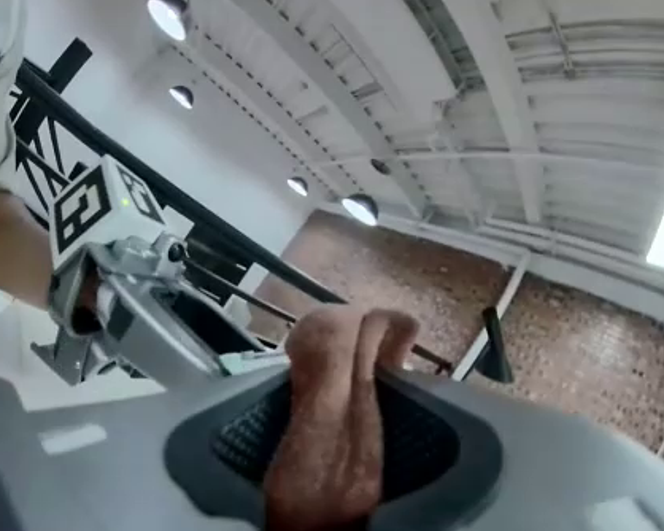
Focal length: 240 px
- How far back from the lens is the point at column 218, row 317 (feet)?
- Around 0.6 feet.
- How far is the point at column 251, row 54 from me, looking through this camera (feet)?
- Around 9.2 feet.
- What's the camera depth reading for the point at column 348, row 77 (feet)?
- Around 7.6 feet.
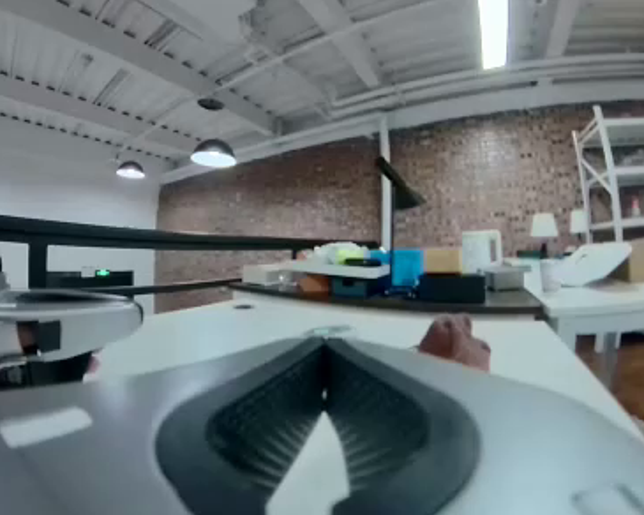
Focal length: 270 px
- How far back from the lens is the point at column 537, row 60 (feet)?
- Around 5.4 feet.
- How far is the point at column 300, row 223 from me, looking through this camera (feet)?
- Around 12.2 feet.
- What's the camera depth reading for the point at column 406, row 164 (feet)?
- Around 9.6 feet.
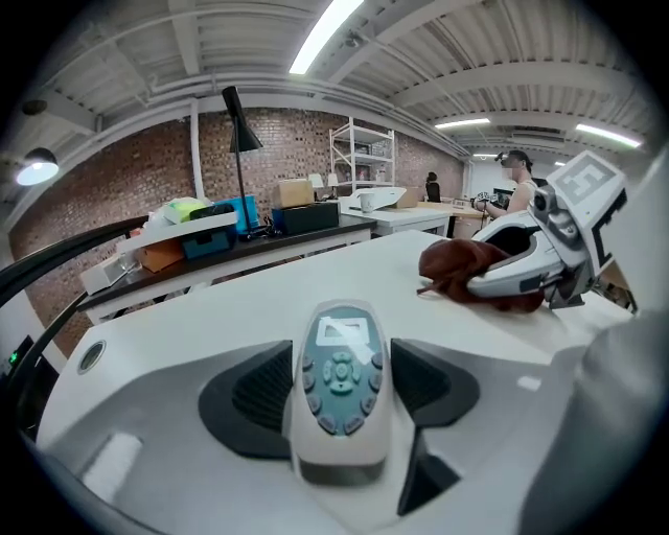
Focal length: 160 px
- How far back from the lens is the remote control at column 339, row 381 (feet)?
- Around 0.2 feet.
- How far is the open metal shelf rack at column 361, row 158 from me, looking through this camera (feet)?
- Around 7.4 feet.
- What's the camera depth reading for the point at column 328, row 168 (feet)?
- Around 8.4 feet.
